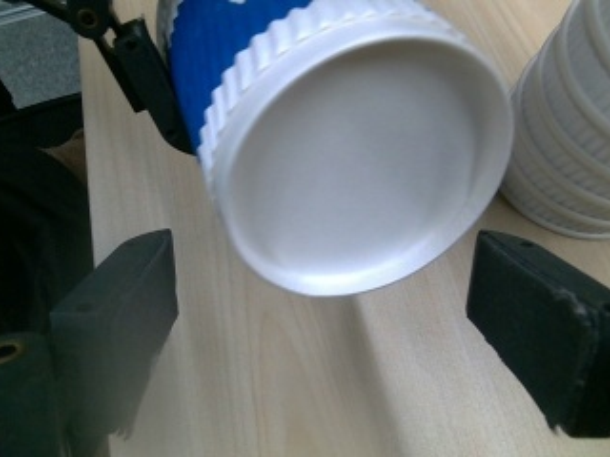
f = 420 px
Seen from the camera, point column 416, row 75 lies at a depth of 2.8 in.
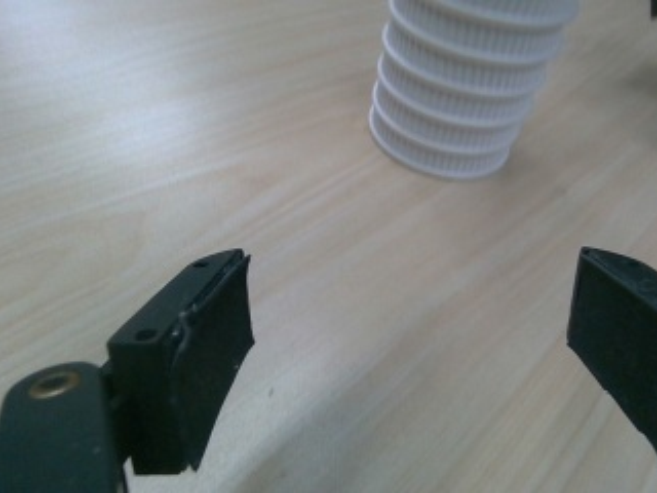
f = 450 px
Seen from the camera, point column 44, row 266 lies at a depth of 6.6 in.
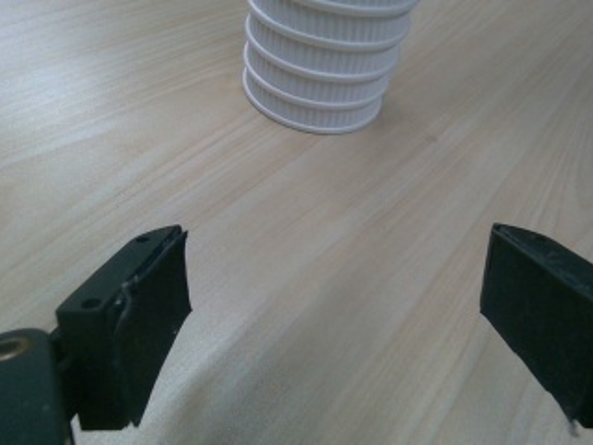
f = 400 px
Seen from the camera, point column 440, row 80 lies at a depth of 10.1 in.
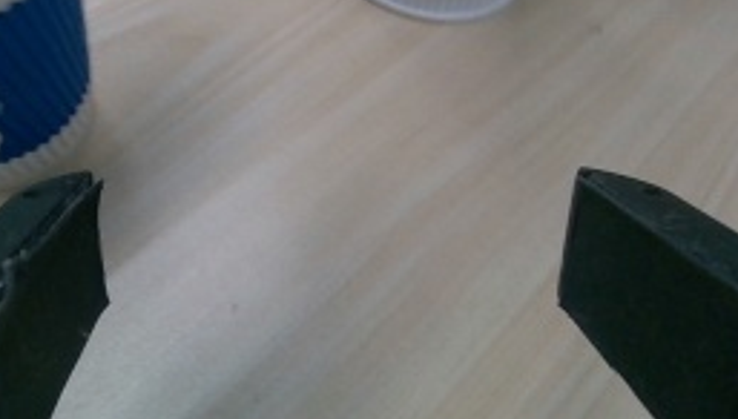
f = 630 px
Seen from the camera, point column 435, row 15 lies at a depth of 9.0 in.
